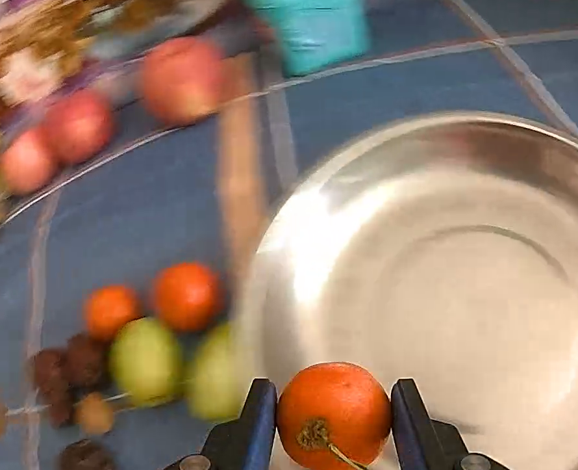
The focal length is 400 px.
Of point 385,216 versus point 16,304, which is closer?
point 385,216

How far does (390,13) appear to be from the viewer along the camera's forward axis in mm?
342

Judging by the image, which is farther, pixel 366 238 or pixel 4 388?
pixel 4 388

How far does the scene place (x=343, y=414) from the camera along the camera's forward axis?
0.094 m

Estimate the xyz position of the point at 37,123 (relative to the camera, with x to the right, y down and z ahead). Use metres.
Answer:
(-0.296, -0.139, 0.390)

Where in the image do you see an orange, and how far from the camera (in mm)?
[333, 417], 94 mm

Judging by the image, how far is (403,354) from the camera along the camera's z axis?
0.181 m

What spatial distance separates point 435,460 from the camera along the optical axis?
7.0cm

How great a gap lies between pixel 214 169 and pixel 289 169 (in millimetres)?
59

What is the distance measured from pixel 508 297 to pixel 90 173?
358mm

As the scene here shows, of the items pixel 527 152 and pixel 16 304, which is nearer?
pixel 527 152

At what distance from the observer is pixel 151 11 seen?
12.92 inches

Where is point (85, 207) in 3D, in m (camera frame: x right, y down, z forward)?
(-0.180, -0.029, 0.320)

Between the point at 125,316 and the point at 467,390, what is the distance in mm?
197

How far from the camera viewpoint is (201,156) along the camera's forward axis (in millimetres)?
295

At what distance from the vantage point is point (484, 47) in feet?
0.915

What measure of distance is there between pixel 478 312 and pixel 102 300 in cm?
21.7

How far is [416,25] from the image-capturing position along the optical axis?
319 millimetres
